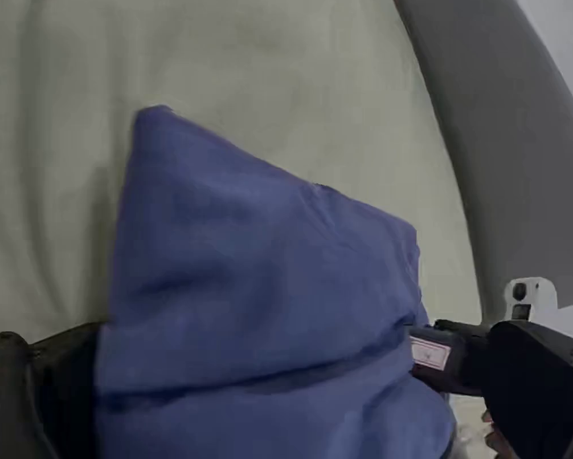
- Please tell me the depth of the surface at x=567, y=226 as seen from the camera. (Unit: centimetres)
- ~72.2 centimetres
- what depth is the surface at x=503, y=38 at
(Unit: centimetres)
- ~86.6 centimetres
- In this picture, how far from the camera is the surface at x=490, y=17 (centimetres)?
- ~89.8 centimetres
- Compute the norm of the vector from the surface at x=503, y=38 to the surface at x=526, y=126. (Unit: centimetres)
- ~37.9 centimetres
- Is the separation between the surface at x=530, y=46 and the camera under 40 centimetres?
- no
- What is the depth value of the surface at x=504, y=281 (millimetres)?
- ~823 millimetres
